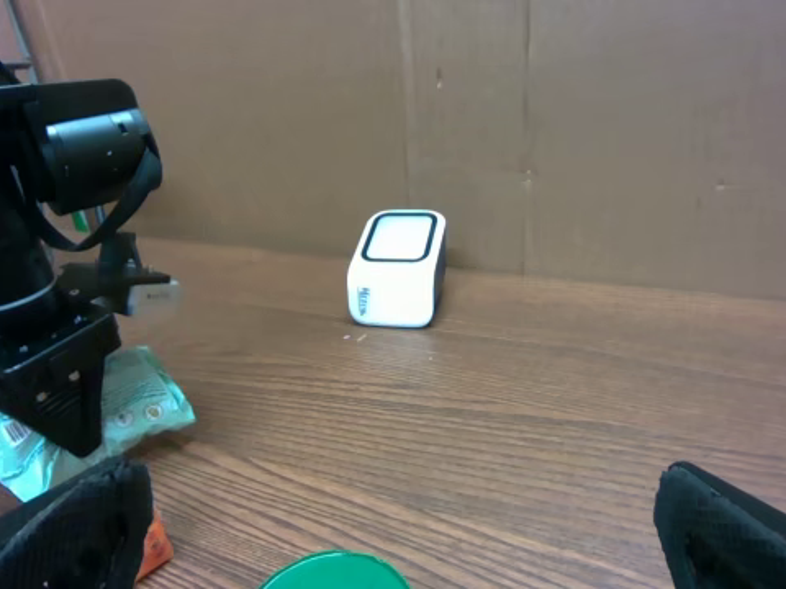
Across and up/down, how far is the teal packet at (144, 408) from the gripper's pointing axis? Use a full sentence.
The in-plane displacement from the gripper axis to the teal packet at (144, 408) amounts to 17.6 centimeters left and 14.8 centimeters down.
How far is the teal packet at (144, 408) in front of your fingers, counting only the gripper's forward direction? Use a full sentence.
The remaining forward travel before the fingers are even with the teal packet at (144, 408) is 21.8 centimeters.
